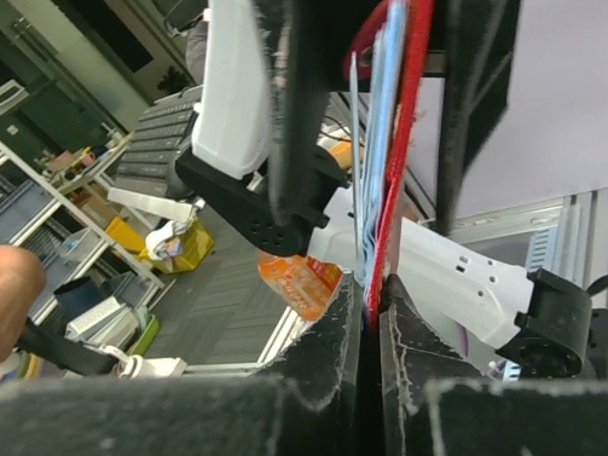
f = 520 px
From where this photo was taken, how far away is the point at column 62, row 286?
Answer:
341 cm.
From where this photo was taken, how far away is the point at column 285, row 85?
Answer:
16 cm.
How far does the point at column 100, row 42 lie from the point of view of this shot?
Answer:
472 cm.
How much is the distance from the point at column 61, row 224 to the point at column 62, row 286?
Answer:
45 cm.
